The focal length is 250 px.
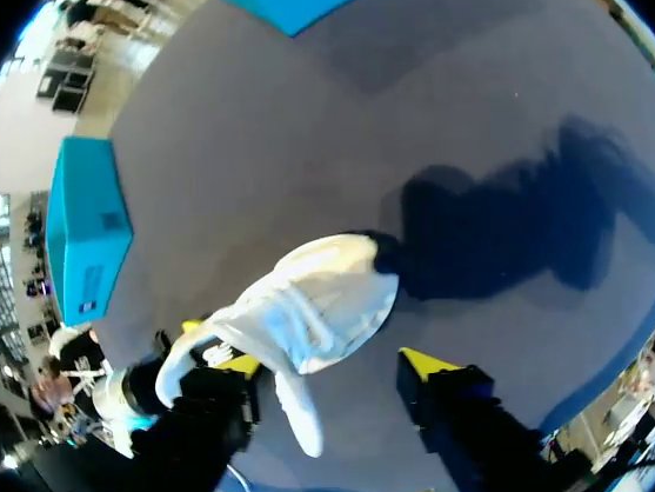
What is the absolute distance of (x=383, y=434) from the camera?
0.24 meters

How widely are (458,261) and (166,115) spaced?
1.494ft

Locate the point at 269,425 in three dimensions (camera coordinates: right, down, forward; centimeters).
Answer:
(-9.0, 26.6, 29.3)

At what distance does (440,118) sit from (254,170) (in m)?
0.20

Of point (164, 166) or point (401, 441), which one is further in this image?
point (164, 166)

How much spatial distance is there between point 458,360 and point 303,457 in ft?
0.94

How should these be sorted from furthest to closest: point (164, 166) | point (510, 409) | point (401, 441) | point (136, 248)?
point (136, 248)
point (164, 166)
point (401, 441)
point (510, 409)

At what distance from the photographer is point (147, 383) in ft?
0.70

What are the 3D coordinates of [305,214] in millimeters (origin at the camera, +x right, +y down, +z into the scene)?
(-22, -31, 241)

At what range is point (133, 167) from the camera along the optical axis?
0.34m

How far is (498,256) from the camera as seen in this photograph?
0.19m

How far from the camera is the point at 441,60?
0.18 metres

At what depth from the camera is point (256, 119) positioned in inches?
9.76

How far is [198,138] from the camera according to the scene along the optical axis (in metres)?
0.28

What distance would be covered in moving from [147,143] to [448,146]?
45.1 cm

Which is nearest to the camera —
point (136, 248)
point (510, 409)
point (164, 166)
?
point (510, 409)

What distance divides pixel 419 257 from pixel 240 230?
19.0 cm

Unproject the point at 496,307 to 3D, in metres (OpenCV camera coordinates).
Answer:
(0.161, 0.057, 0.190)

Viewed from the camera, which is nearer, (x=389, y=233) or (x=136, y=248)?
(x=389, y=233)

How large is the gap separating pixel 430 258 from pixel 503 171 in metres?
0.11

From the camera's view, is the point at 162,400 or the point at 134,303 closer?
the point at 162,400

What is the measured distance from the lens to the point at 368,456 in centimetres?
24.8

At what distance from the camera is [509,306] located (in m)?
0.19
